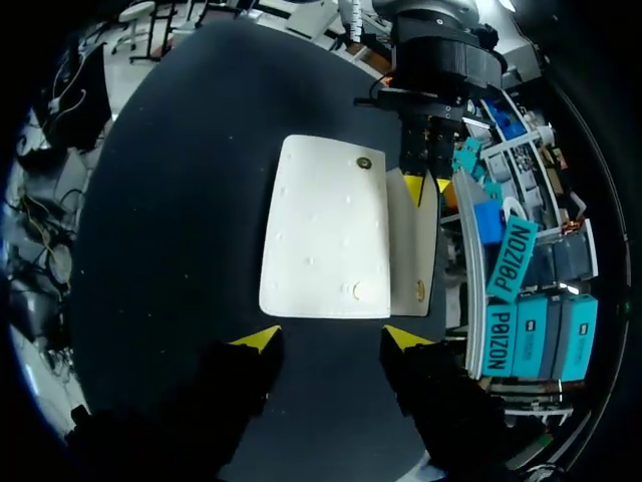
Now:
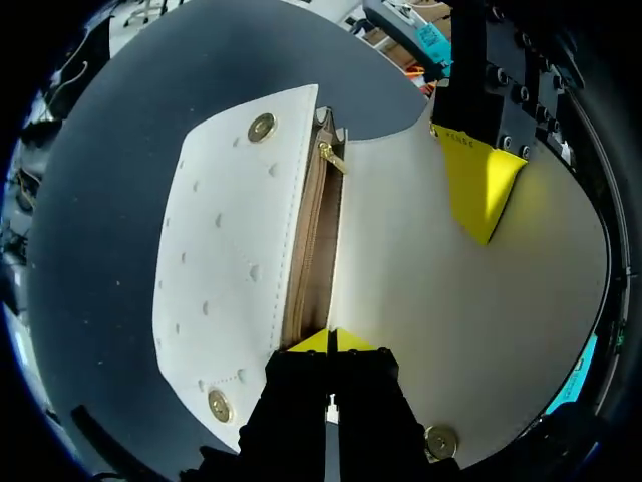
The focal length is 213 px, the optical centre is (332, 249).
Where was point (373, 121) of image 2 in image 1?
[367, 136]
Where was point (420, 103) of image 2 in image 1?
hidden
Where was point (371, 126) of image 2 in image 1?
[366, 141]
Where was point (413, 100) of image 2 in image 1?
hidden
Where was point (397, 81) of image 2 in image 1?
hidden
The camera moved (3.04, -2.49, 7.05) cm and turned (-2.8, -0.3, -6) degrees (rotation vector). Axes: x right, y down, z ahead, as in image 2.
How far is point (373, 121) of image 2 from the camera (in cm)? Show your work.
Match in image 1: (367, 136)
Lens distortion: too large to triangulate
Depth: about 31.0 cm
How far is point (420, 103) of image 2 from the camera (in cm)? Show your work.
Match in image 1: hidden, so can't triangulate
Depth: about 44.8 cm
